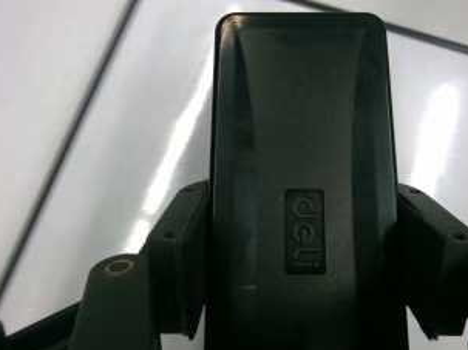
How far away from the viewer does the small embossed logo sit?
3.1 inches.
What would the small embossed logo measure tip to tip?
0.7 inches.
